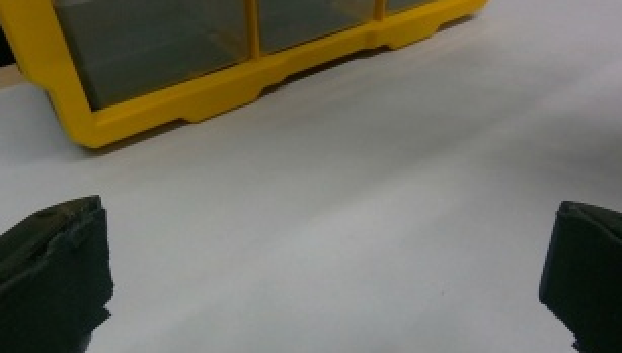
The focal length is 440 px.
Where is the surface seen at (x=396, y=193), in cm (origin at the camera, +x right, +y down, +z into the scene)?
(4.7, 1.0, 25.0)

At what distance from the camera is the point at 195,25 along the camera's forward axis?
0.278 metres

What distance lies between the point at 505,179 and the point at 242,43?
7.51 inches

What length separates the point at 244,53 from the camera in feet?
1.025

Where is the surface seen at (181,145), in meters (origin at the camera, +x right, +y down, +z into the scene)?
(-0.085, -0.020, 0.283)

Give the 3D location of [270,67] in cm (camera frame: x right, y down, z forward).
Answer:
(-3.0, -7.7, 31.9)

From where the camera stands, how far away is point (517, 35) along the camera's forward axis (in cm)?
41.3

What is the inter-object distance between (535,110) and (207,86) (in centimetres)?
22.7

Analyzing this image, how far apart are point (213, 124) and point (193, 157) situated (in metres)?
0.037

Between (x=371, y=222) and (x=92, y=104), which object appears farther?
(x=92, y=104)

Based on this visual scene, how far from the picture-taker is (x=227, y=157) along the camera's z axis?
0.274m

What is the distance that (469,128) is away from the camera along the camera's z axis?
0.299m

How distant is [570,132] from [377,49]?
0.166 meters

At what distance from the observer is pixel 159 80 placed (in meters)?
0.281

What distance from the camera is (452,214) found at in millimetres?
238

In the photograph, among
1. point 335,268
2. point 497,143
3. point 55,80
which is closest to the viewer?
point 335,268

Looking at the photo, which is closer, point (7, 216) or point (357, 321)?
point (357, 321)

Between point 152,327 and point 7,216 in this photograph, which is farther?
point 7,216

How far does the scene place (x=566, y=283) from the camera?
8.3cm

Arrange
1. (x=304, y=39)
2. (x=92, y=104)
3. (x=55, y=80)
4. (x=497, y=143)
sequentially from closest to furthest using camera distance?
(x=55, y=80)
(x=92, y=104)
(x=497, y=143)
(x=304, y=39)

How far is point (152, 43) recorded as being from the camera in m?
0.266

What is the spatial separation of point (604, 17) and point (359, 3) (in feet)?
0.853

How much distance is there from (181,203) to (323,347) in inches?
4.51
